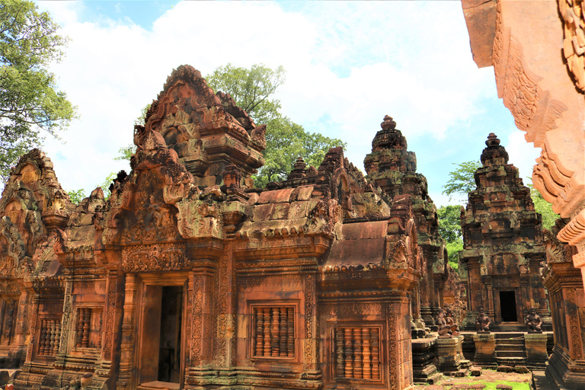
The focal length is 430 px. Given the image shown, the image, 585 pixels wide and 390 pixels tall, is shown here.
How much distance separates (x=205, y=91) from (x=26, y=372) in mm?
8590

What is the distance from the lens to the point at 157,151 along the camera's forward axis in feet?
29.8

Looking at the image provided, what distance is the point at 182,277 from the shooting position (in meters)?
9.04

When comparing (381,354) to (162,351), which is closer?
(381,354)

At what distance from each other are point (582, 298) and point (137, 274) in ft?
30.4

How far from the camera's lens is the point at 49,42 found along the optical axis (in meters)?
19.8

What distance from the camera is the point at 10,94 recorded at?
60.6 ft

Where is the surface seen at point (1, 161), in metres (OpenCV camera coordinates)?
(-12.72, -1.48, 18.94)

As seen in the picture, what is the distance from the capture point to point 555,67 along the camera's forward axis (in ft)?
7.97

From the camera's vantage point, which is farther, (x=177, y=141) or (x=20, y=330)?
(x=20, y=330)

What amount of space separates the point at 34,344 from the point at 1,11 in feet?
49.4

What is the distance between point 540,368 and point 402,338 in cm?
1041

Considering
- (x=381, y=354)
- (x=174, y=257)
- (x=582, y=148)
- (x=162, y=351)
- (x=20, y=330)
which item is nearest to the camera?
(x=582, y=148)

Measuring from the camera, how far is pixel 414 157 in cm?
2270

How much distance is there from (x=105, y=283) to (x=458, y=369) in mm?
10784

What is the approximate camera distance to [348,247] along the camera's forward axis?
800 centimetres

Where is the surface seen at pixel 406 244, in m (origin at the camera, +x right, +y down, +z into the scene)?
(1.96, 0.86, 7.45)

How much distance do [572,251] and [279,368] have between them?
6234mm

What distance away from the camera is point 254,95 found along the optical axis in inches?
1158

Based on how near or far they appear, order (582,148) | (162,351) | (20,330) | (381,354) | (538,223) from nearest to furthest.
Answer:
(582,148)
(381,354)
(162,351)
(20,330)
(538,223)

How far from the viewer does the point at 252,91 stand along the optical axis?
96.1 feet

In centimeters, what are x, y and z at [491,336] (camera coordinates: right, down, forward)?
(762, 541, 1655)

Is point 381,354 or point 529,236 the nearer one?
point 381,354
